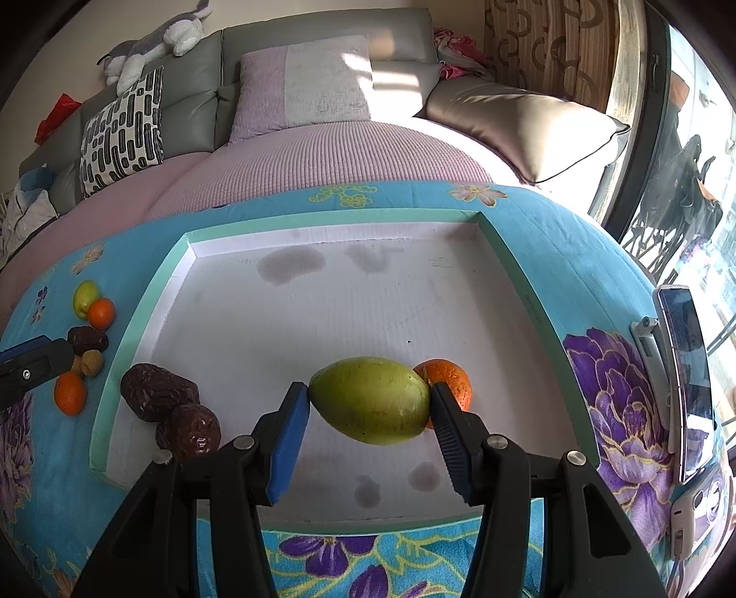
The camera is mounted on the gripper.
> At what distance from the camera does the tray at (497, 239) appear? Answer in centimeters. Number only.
21.4
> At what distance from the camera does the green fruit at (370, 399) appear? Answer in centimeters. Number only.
10.4
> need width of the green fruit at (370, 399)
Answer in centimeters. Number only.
4.9
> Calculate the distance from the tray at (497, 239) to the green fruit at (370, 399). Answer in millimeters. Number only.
183
